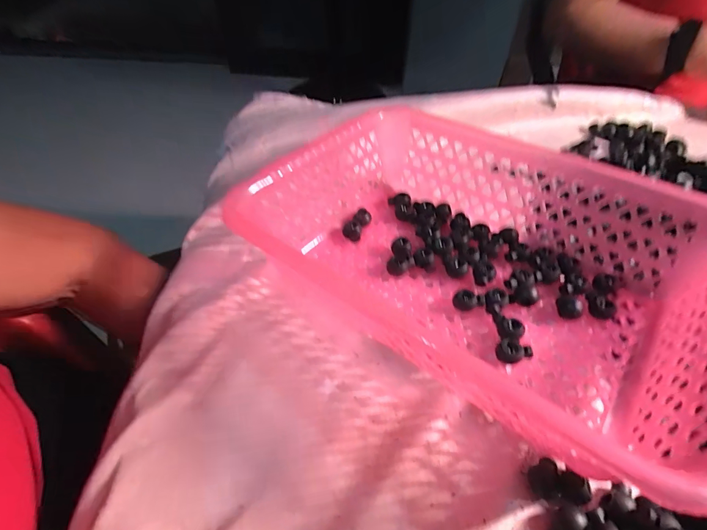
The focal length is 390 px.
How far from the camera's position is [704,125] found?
52.1cm

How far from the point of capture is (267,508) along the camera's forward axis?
0.683 ft

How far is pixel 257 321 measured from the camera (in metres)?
0.29

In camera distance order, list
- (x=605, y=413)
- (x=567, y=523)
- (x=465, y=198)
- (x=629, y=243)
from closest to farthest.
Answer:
(x=567, y=523)
(x=605, y=413)
(x=629, y=243)
(x=465, y=198)

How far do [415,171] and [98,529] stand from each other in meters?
0.36

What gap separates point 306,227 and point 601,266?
0.24 meters

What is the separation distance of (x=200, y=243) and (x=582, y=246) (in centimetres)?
32.2

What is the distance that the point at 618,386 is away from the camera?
0.25 meters

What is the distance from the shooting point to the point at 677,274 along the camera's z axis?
0.28m

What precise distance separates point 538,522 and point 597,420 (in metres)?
0.07

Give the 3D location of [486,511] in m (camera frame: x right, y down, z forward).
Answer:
(0.074, 0.137, 0.215)

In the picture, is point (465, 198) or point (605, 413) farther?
point (465, 198)

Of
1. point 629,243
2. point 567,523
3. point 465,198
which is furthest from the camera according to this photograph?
point 465,198

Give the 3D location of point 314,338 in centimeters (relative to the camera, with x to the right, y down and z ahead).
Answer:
(-2.9, 5.4, 28.5)

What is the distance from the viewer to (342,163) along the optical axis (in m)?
0.35

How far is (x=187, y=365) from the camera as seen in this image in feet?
0.88

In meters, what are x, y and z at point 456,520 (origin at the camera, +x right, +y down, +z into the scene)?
(0.057, 0.140, 0.213)

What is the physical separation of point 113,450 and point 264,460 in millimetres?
89

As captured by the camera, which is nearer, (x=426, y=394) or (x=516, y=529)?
(x=516, y=529)

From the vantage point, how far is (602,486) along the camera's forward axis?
22.1 centimetres

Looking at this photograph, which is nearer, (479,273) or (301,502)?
(301,502)

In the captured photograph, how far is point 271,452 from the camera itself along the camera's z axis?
0.23 meters

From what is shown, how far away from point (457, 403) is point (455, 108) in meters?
0.36
